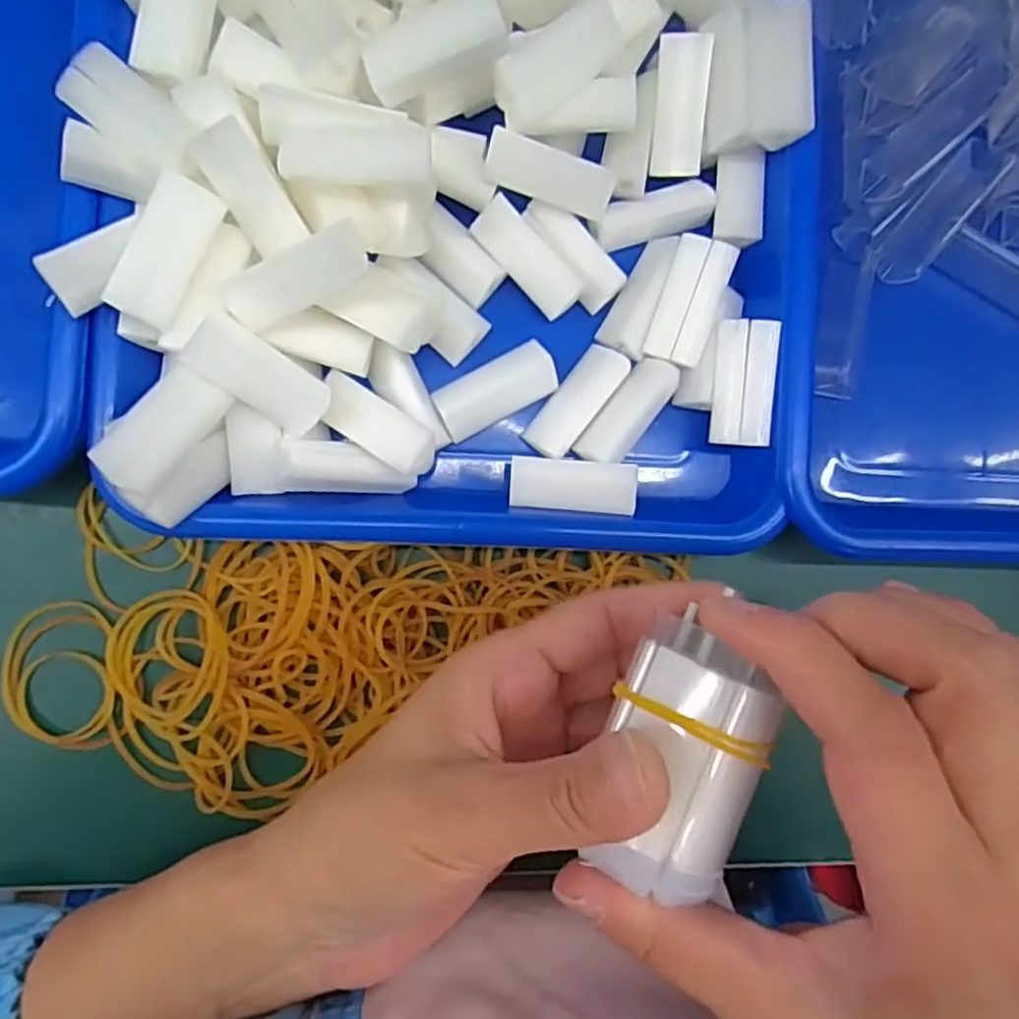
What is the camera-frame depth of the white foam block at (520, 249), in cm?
25.8
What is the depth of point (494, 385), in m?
0.255
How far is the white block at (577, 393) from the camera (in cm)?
26.3
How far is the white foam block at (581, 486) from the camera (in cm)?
25.7
